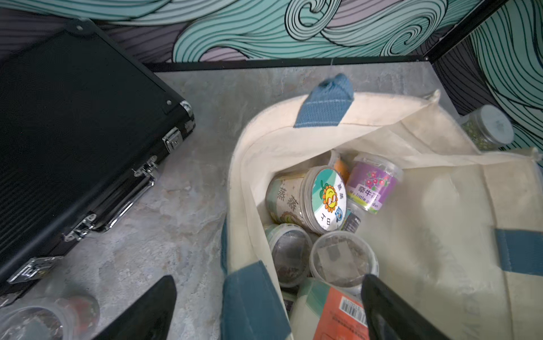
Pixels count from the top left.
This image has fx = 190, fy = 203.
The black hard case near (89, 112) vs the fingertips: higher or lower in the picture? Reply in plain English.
The black hard case near (89, 112) is higher in the picture.
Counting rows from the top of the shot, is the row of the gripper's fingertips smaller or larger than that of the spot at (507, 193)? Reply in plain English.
The row number is larger for the gripper's fingertips.
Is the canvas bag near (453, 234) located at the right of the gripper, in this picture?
Yes
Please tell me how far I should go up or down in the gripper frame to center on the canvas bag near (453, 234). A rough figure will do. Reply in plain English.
In the gripper's own frame, the vertical correction needed to align with the canvas bag near (453, 234) is 68 millimetres down.
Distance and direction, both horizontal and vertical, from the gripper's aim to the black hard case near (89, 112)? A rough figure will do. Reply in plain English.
To point right at the black hard case, I need to shift 224 millimetres left and 44 millimetres up.
